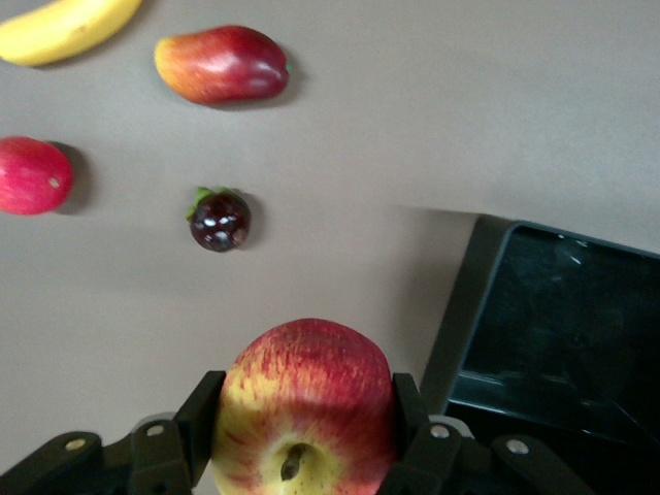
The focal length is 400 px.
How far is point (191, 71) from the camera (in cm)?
34.4
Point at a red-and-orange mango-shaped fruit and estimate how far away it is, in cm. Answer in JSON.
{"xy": [222, 64], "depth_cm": 33.7}
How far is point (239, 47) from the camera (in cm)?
33.5
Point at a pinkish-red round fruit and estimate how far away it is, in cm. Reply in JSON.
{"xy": [31, 175], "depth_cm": 36.6}
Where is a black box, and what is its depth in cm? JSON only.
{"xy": [459, 330], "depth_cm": 37.2}
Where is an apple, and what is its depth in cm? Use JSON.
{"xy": [304, 396], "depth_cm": 12.4}
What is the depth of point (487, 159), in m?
0.40
